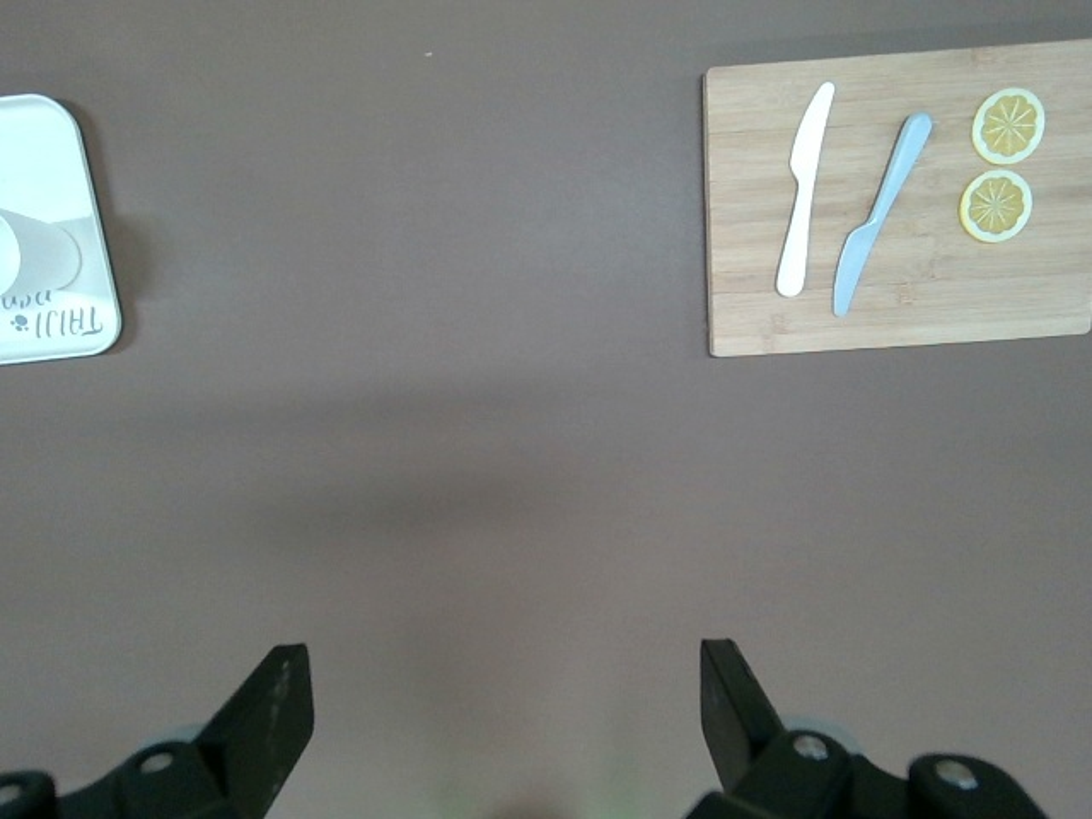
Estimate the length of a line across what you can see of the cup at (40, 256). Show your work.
Actual size ≈ 6.1 cm
Edges: (40, 222), (40, 290)
Size in the image = 290 − 222 = 68 px
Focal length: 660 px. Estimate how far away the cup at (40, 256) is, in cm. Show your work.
Distance from the camera = focal length × actual size / size in the image = 660 × 6.1 / 68 = 59.2 cm
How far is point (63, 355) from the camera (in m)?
0.595
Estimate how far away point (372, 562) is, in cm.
63.2
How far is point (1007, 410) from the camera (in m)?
0.596
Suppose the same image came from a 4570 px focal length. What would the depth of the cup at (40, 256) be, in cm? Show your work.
Distance from the camera = focal length × actual size / size in the image = 4570 × 6.1 / 68 = 410.0 cm
